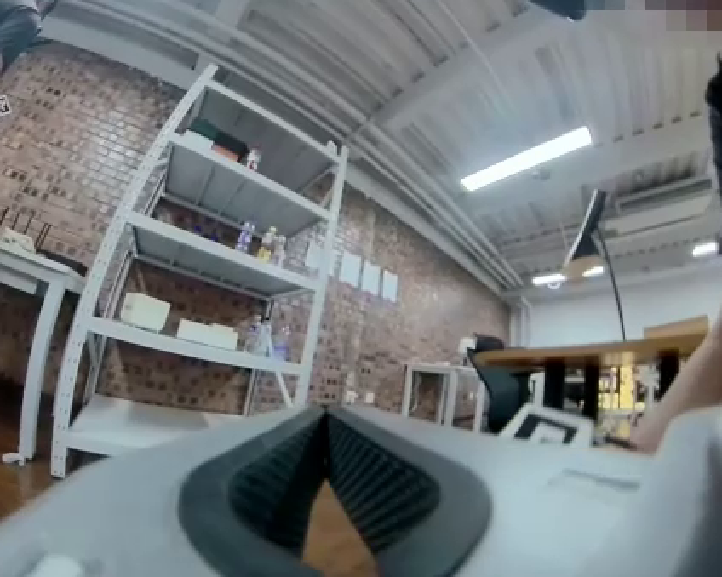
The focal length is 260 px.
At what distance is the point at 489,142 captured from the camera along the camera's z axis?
2.317m

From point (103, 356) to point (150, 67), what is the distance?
2.138m

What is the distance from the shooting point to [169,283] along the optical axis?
3.985 ft

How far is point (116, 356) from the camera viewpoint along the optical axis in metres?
0.957

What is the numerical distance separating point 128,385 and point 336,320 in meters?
1.506

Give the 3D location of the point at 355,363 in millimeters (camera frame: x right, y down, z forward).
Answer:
(-39, 633, 2138)

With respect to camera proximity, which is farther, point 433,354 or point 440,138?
point 433,354

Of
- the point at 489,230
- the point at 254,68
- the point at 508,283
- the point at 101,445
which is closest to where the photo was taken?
the point at 101,445

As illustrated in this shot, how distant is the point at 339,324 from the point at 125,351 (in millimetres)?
1516

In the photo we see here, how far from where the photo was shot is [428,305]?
2.998 metres

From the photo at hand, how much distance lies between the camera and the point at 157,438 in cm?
72.8

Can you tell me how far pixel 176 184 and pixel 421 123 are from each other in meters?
2.179

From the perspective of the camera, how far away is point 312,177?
5.451 ft

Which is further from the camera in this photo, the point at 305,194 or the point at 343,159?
the point at 305,194

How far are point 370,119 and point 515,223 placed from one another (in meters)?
2.698

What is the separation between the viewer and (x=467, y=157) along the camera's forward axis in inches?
100.48

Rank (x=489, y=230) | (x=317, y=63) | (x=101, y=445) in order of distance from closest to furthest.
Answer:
(x=101, y=445) < (x=317, y=63) < (x=489, y=230)

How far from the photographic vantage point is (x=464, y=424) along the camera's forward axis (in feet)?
10.414

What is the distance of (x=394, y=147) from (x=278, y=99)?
1060 millimetres

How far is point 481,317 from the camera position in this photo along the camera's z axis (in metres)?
4.076

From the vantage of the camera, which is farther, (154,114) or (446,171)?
(446,171)

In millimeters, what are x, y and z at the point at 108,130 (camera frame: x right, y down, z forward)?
(-1556, -1035, 975)

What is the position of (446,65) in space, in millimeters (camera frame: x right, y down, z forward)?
(744, -1696, 1613)
